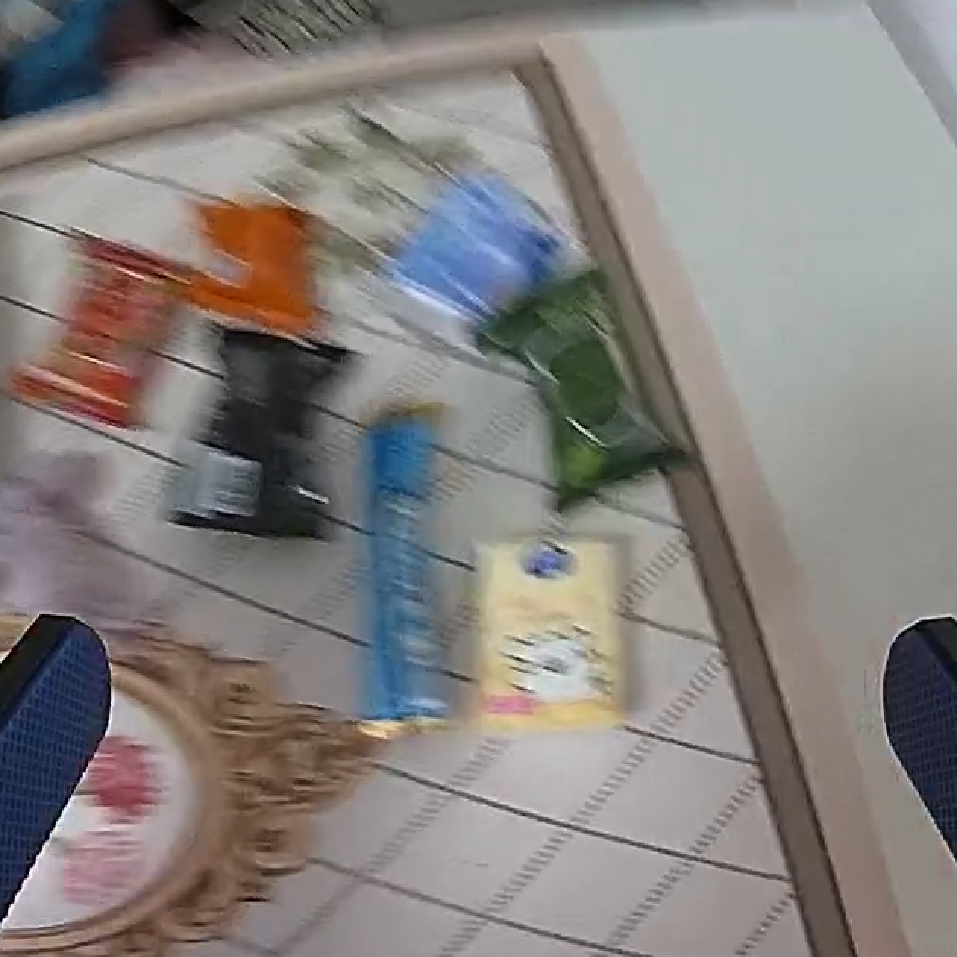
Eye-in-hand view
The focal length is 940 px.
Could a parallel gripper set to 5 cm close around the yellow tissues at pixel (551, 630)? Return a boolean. False
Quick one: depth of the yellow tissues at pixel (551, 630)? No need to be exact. Close to 41 cm.
